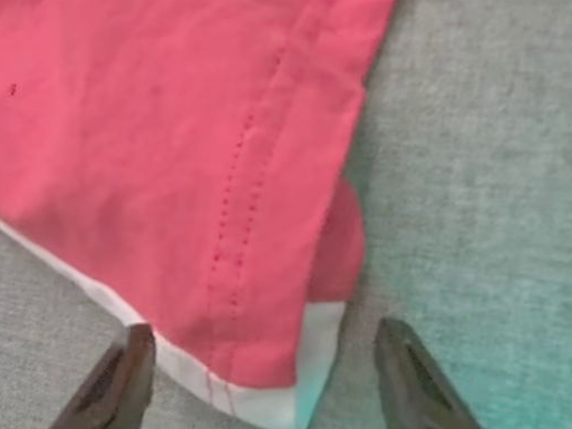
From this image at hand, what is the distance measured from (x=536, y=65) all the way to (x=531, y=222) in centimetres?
3.2

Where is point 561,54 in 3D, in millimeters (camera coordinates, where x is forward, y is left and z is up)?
(112, -52, 30)

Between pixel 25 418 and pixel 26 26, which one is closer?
pixel 25 418

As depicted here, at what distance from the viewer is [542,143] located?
0.350 feet

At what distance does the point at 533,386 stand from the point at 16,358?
0.391ft

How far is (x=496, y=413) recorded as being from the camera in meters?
0.093

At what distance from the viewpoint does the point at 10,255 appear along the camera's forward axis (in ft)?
0.475

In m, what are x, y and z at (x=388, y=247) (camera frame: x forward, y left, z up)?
(0.110, -0.020, -0.007)

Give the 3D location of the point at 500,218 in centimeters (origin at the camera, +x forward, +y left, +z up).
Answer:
(10.4, -3.9, -0.1)

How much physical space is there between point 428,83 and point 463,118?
0.44 inches

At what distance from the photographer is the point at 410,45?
0.407 feet

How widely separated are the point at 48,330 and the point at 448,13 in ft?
0.385

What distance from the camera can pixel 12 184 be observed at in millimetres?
139

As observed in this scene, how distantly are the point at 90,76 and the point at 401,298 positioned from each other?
81 millimetres

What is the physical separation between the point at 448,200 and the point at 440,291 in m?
0.018

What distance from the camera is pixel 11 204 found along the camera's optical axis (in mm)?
138

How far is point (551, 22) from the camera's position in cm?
11.5

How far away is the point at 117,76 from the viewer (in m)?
0.119

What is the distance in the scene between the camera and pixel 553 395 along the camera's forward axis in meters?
0.092
